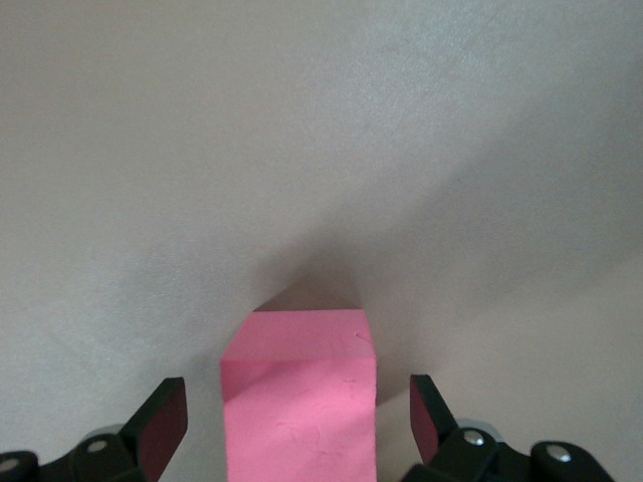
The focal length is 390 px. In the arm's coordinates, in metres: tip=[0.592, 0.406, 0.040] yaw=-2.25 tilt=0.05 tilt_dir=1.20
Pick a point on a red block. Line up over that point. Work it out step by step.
Red block: at (299, 395)
Going straight down, the gripper lands at: (298, 384)
Offset right in the image ≈ 0.002 m
Offset up in the image ≈ 0.004 m
Image right, in the arm's axes = (cos(yaw), sin(yaw)) = (cos(-2.25), sin(-2.25)) = (-0.628, -0.778)
Image up, in the arm's axes = (-sin(yaw), cos(yaw)) = (0.778, -0.628)
Move = offset right × image right + offset up × image up = 0.002 × (-0.628, -0.778) + 0.004 × (0.778, -0.628) = (0.002, -0.004) m
Goal = tip + move = (0.592, 0.406) + (0.002, -0.004) = (0.594, 0.402) m
Distance to move = √(0.002² + (-0.004)²) = 0.004 m
Lined up to begin with (within 0.02 m)? 0.004 < 0.02, so yes
